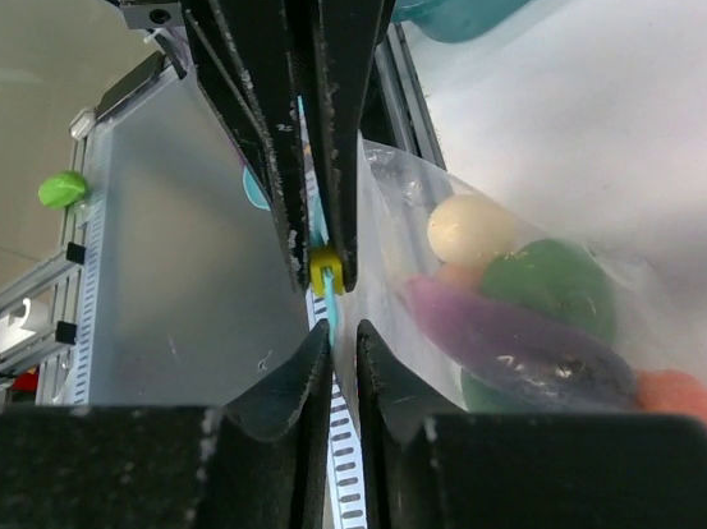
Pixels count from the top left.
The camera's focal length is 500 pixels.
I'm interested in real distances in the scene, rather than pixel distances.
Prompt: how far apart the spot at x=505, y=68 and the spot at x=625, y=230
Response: Looks like 0.16 m.

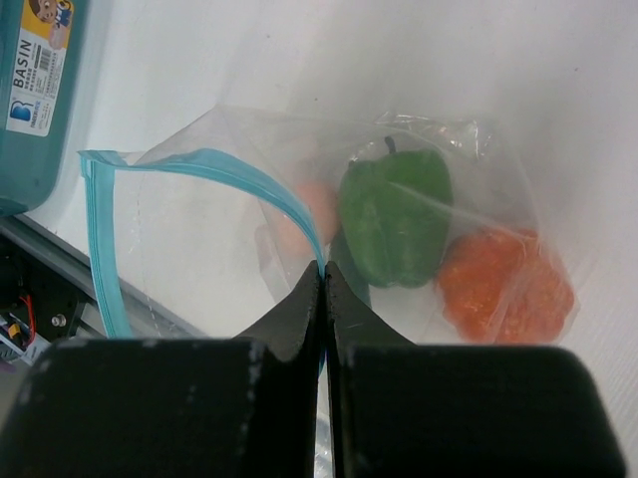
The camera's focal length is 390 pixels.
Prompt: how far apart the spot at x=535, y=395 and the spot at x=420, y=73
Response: Looks like 0.29 m.

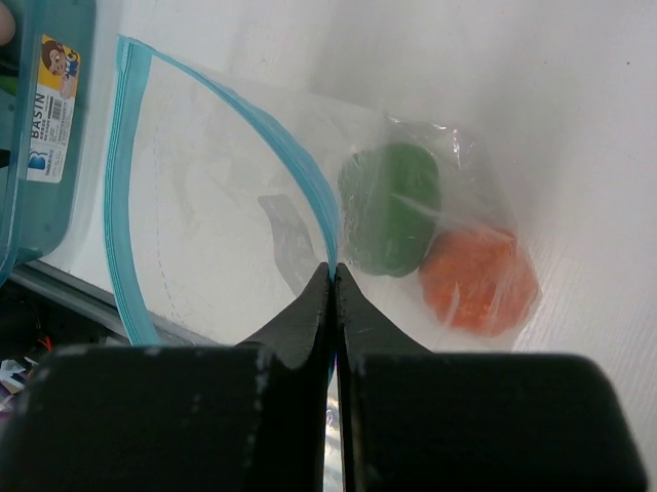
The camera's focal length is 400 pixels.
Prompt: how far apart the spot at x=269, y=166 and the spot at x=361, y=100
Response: Looks like 0.10 m.

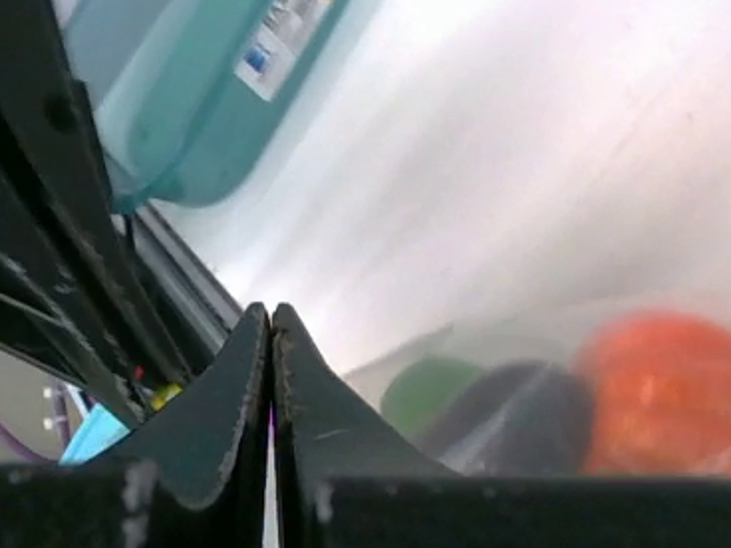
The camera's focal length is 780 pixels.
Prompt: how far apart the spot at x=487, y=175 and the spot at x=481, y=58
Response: Looks like 0.07 m.

